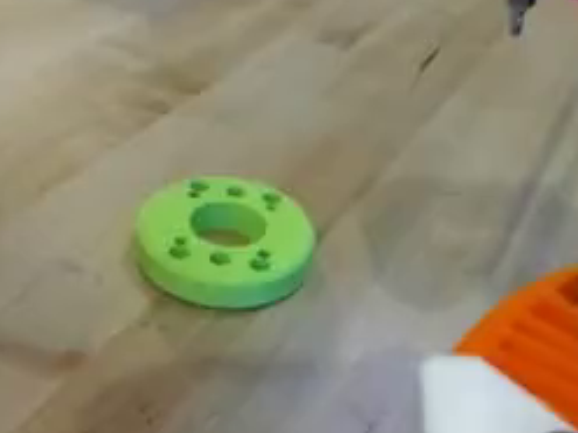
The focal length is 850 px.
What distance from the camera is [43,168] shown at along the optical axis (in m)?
0.484

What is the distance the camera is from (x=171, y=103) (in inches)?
22.22

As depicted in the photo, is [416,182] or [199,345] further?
[416,182]

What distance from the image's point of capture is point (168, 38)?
25.17 inches

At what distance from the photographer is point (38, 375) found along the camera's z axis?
1.192ft

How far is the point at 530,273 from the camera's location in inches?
18.29

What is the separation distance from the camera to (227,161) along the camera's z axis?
517mm

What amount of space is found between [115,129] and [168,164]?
4.7 cm

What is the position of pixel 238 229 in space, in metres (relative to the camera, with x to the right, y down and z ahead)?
(-0.025, 0.007, 0.446)

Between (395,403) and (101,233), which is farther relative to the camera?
(101,233)

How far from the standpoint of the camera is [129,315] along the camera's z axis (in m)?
0.400

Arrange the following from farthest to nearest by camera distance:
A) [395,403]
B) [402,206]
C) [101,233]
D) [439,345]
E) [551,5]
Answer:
[551,5] > [402,206] > [101,233] > [439,345] > [395,403]

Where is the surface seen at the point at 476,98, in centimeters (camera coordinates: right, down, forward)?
(14.2, -8.9, 63.4)

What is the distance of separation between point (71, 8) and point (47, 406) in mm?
384

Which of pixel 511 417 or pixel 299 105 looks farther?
pixel 299 105

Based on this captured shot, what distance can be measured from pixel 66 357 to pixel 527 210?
29.2 cm

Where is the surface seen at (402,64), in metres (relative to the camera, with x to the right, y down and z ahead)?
(0.089, -0.119, 0.664)

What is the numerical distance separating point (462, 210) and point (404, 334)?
0.125m

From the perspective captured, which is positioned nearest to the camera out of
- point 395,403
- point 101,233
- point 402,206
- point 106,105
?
point 395,403

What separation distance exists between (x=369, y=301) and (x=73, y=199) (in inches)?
6.57

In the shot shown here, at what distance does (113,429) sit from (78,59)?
319 millimetres

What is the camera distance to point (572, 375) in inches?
5.75

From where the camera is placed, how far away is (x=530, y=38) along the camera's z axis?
0.751 metres
